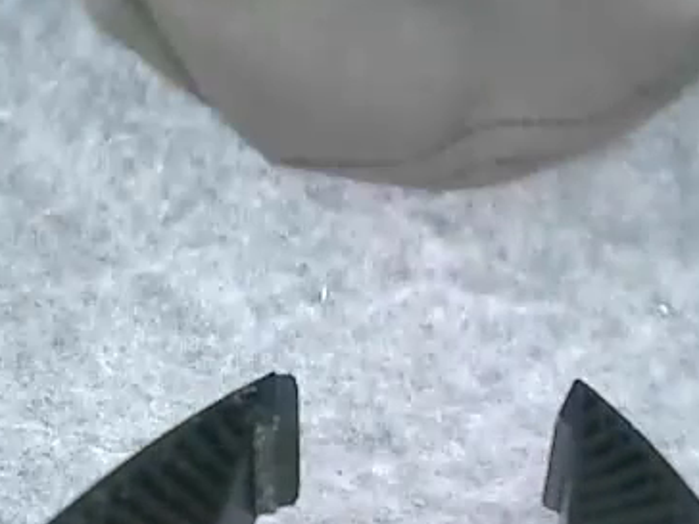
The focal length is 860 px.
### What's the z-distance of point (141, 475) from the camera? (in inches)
About 4.2 inches from the camera.

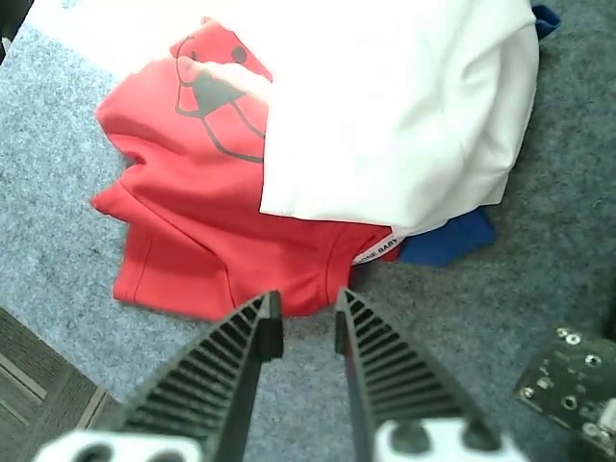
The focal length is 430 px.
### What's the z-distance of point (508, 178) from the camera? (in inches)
About 10.0 inches from the camera.

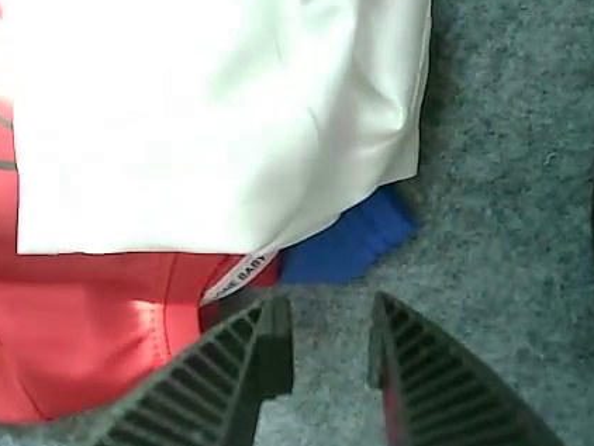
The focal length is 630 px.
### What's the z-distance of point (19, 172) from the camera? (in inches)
About 7.8 inches from the camera.

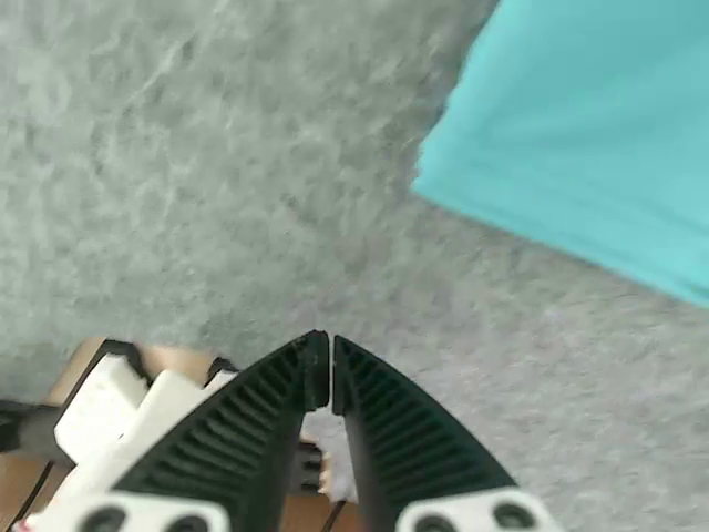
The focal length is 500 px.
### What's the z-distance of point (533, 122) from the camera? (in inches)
About 6.9 inches from the camera.

